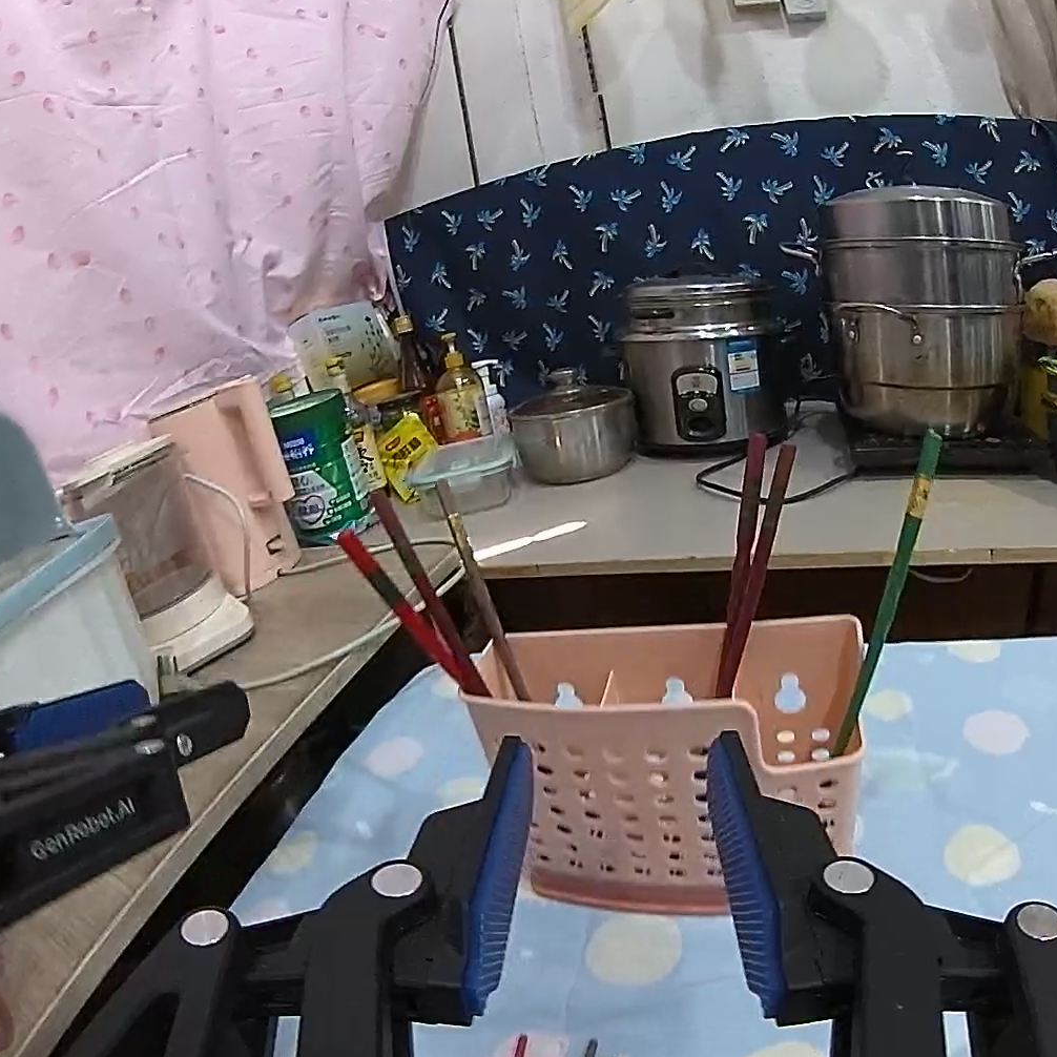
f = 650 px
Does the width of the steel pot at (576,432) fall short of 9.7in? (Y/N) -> Y
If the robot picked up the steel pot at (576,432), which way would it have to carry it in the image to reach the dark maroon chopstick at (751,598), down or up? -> down
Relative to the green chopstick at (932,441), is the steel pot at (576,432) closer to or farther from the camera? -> farther
